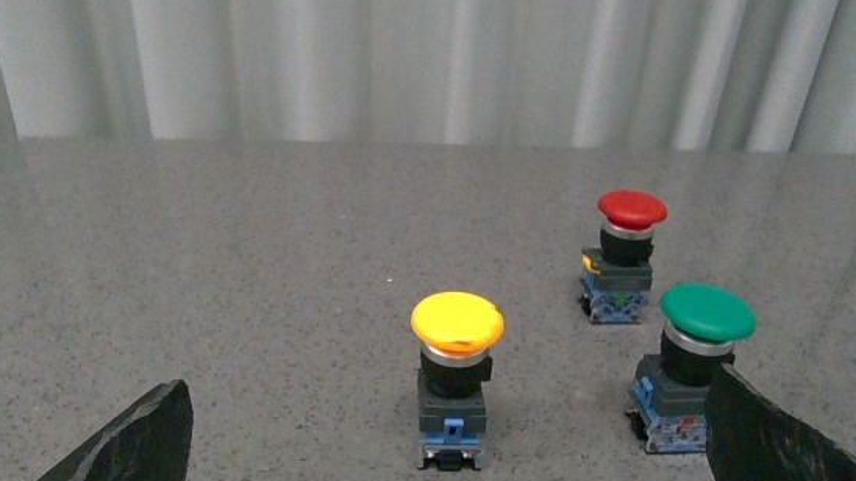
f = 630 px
Distance from the fingertips to the green button at pixel (x=709, y=313): 0.214 m.
Centering the tool tip on the red button at pixel (x=628, y=208) calls for a sideways translation of 0.133 m right.
The side of the gripper that the yellow cap is on is the right.
The approach depth from the fingertips to the red button at pixel (x=628, y=208) is about 0.246 m.
Looking down the gripper's axis, the fingertips are behind the yellow cap by 0.131 m.
